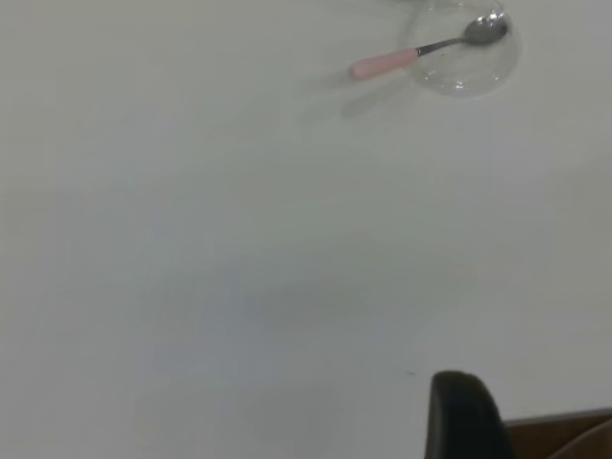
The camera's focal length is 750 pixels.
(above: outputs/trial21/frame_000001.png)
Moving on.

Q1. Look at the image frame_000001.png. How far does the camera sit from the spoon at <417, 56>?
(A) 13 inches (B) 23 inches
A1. (B) 23 inches

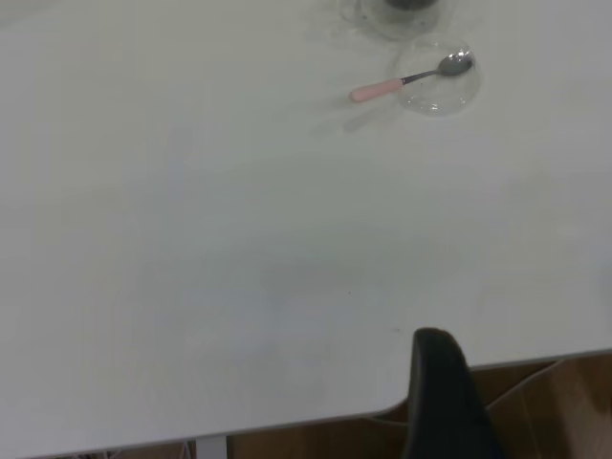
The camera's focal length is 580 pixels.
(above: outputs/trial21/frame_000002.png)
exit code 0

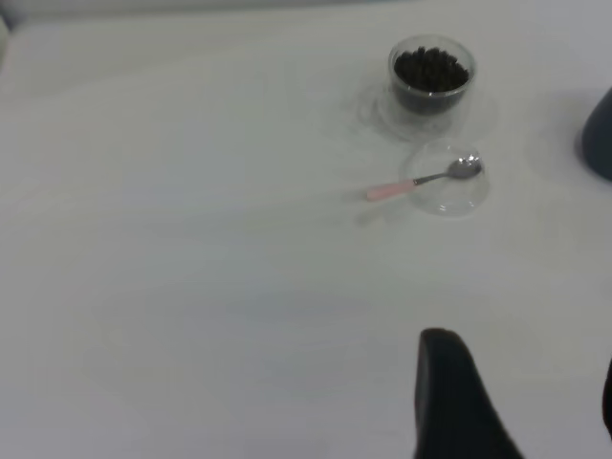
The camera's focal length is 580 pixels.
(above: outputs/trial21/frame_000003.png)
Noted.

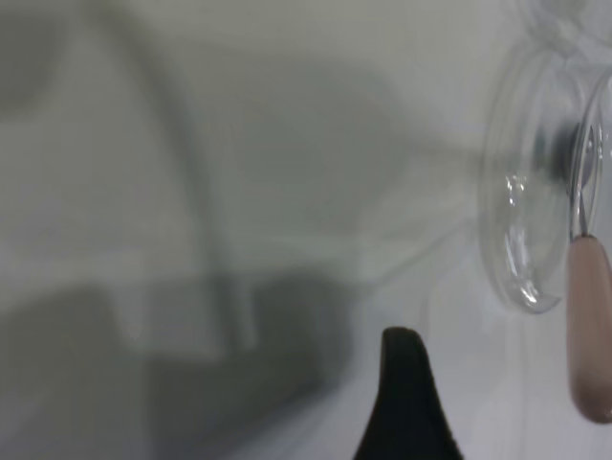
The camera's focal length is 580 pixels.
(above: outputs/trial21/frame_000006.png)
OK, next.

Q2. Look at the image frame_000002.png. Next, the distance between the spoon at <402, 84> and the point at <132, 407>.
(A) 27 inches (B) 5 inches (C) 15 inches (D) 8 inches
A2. (C) 15 inches

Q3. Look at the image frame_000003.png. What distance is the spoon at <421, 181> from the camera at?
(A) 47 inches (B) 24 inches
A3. (B) 24 inches

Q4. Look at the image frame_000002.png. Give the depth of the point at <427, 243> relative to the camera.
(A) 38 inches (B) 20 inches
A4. (B) 20 inches

